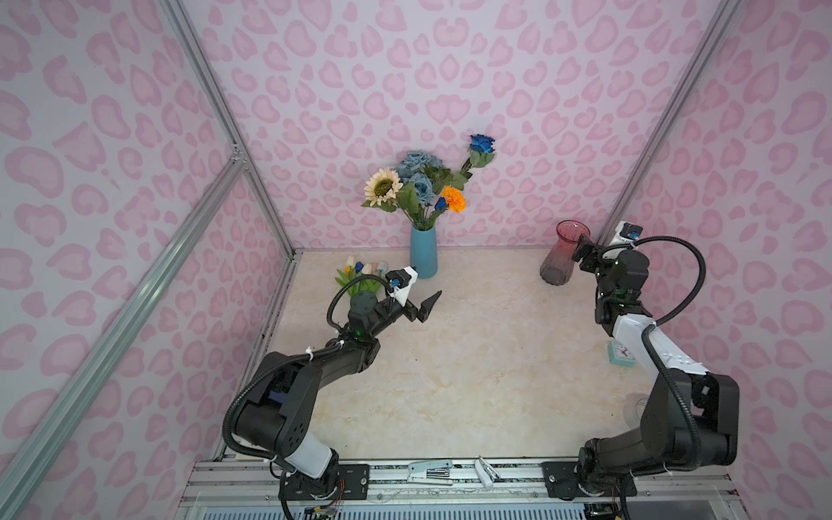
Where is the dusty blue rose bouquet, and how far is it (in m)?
(426, 185), 0.888 m
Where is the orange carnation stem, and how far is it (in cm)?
(456, 201), 86.9 cm
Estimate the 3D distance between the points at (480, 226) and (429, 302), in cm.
53.7
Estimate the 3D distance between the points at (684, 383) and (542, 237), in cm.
84.2
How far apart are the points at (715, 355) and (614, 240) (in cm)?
40.5
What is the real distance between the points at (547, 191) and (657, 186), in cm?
30.7
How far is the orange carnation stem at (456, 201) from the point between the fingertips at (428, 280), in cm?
22.8
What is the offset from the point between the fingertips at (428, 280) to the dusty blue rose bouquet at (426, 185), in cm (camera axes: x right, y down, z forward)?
-0.5, -25.9, 6.5
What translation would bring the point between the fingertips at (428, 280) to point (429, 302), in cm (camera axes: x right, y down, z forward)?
0.2, 5.1, -6.5
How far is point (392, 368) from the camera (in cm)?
93.1
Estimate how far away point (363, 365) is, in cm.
68.0
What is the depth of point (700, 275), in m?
0.613
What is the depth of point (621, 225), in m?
0.734
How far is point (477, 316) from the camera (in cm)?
104.0
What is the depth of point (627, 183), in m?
1.054
